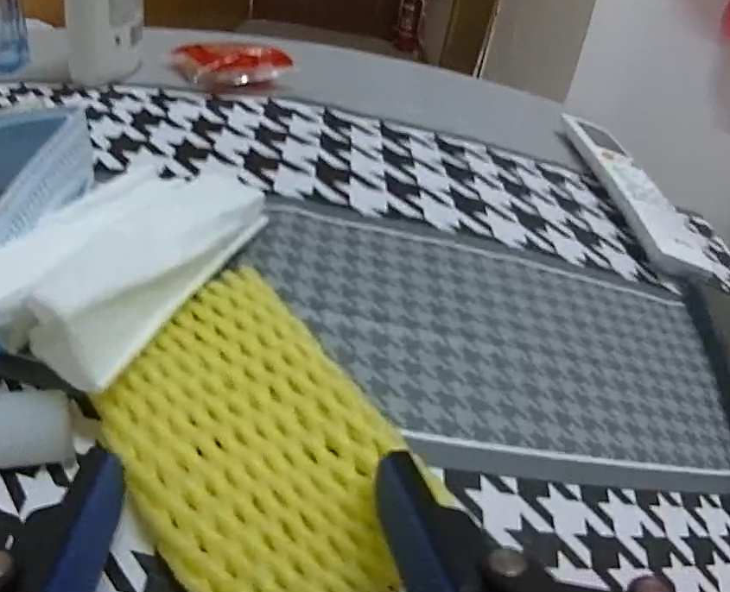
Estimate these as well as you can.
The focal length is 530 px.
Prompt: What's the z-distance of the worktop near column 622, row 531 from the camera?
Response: About 0.145 metres

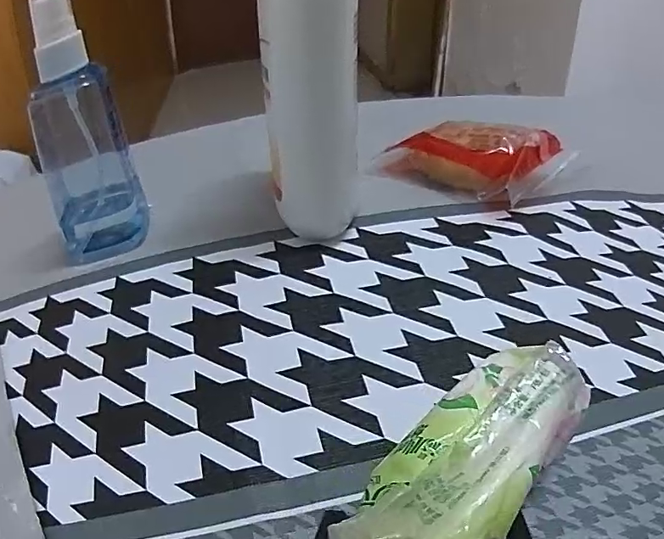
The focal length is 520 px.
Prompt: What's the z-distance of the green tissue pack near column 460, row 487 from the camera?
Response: About 0.092 metres

